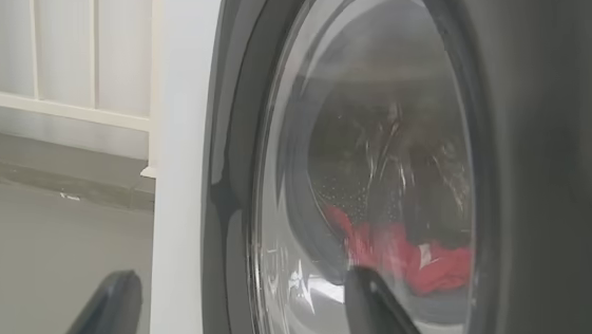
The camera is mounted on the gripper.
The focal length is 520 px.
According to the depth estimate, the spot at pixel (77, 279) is 107.2 centimetres from the camera.
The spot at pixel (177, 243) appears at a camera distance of 56.4 centimetres.
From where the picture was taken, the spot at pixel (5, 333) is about 86.3 centimetres away.
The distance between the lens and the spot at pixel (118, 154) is 149.9 centimetres.
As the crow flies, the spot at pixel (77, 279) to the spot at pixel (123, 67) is 59.4 centimetres.
